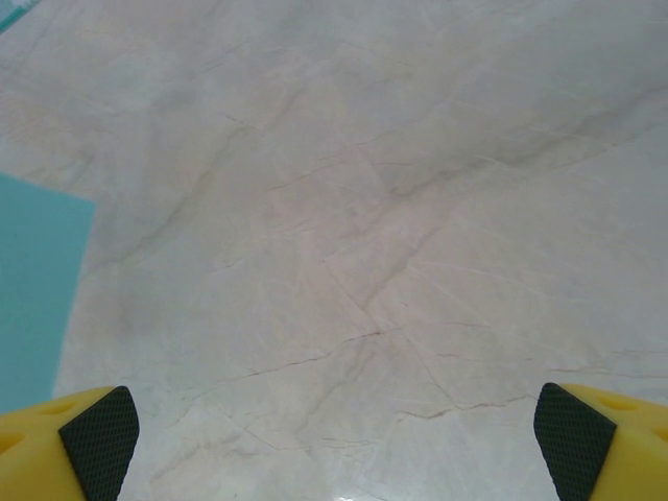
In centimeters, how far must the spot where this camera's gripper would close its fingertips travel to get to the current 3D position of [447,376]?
14.3

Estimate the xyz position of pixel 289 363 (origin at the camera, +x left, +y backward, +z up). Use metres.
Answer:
(0.026, -0.270, -0.074)

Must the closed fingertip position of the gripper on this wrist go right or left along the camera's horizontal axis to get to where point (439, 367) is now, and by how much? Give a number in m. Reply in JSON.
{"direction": "right", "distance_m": 0.058}

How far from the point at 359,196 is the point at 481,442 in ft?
0.497

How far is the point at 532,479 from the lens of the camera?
193 millimetres

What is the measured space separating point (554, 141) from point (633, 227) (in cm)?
5.4

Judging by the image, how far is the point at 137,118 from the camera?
1.264 feet

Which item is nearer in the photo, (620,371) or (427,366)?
(620,371)

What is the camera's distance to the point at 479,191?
8.64 inches

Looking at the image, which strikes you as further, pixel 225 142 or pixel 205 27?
pixel 205 27

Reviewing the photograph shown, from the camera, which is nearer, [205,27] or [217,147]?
[217,147]

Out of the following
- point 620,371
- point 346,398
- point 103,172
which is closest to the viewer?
point 620,371

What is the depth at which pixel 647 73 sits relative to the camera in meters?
0.187

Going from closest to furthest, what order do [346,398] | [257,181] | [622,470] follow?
[622,470] < [346,398] < [257,181]

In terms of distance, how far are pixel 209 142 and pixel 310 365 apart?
7.67 inches

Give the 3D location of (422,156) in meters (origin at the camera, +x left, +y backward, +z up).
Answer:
(-0.054, -0.238, 0.056)

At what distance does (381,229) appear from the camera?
246 mm

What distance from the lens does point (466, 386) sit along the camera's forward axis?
0.698 feet

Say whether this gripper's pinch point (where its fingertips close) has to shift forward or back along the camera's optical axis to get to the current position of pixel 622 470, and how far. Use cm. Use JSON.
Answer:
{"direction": "back", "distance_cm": 2.6}

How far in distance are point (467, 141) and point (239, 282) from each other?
0.590 feet

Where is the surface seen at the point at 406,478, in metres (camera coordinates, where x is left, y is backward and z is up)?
(-0.043, -0.223, -0.124)

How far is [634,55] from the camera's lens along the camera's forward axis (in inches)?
7.48

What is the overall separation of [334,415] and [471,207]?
0.147m

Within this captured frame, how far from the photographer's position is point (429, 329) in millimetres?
225

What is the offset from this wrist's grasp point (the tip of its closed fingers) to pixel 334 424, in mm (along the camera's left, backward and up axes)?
(-2, -156, -70)

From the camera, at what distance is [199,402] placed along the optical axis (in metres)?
0.307

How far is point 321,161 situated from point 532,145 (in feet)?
0.416
